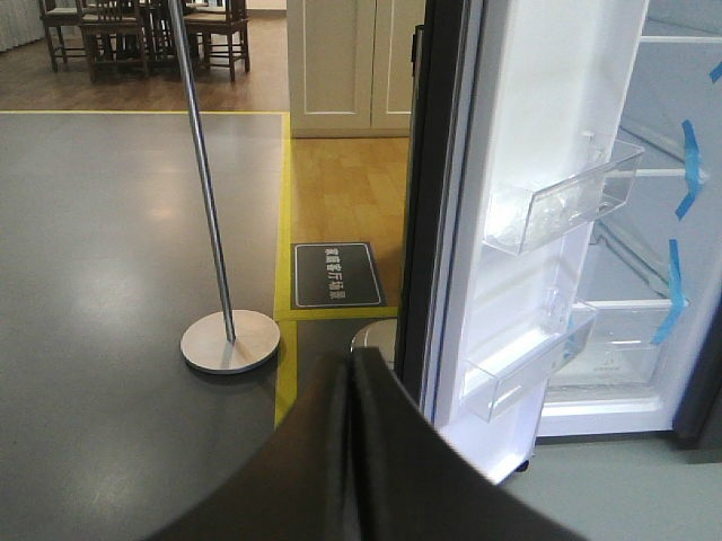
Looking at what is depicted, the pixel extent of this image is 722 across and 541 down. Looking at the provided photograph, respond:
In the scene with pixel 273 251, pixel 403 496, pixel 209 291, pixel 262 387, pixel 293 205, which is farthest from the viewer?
pixel 293 205

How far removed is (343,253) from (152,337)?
88.8 centimetres

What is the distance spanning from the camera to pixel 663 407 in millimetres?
1262

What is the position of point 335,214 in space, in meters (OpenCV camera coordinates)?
(-0.055, -0.150, 2.597)

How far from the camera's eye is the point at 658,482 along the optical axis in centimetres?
117.9

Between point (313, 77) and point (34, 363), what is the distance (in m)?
2.311

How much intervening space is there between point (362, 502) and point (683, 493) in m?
1.350

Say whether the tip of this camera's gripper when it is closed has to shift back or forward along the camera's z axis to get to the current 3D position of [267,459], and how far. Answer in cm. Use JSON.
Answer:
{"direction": "back", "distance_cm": 4.4}

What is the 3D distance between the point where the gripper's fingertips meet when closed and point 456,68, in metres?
0.545

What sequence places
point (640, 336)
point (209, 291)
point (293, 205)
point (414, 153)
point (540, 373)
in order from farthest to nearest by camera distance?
point (293, 205), point (209, 291), point (640, 336), point (540, 373), point (414, 153)

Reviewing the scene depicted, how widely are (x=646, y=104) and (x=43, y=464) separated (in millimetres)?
1541

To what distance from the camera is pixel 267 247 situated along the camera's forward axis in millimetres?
2277

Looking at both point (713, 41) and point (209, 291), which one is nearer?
point (713, 41)

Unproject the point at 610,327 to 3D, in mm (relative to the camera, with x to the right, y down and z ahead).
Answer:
(553, 169, 1178)

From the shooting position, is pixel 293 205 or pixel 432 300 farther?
pixel 293 205

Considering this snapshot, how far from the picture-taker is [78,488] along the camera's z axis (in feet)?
3.784

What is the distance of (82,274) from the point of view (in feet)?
6.250

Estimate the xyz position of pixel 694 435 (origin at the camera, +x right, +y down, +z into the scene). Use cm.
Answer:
(75.4, 41.1, 122.0)

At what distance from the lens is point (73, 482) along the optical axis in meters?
1.168

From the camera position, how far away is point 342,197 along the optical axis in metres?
2.788

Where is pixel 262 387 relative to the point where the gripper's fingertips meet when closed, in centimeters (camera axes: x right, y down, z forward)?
(-23.2, 35.3, 140.4)

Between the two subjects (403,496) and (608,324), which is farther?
(608,324)

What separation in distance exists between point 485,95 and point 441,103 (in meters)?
0.050

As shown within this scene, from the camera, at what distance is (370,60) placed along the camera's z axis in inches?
129.54

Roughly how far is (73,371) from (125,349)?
0.447ft

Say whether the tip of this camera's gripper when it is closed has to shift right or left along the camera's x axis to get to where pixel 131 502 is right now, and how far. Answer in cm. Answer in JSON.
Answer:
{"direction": "left", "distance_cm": 43.2}

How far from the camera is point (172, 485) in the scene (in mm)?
1164
